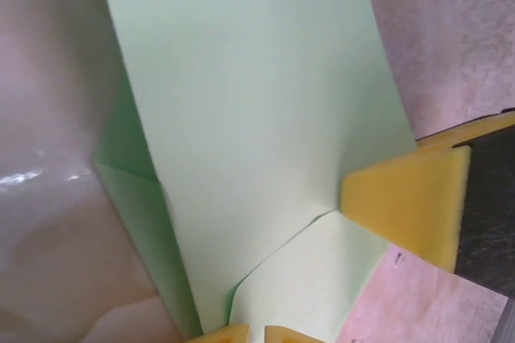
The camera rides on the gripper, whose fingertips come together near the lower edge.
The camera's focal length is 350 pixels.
what sideways move puts the gripper in line with the green paper at 123,160, in mm? Count right as positive.
=> -28
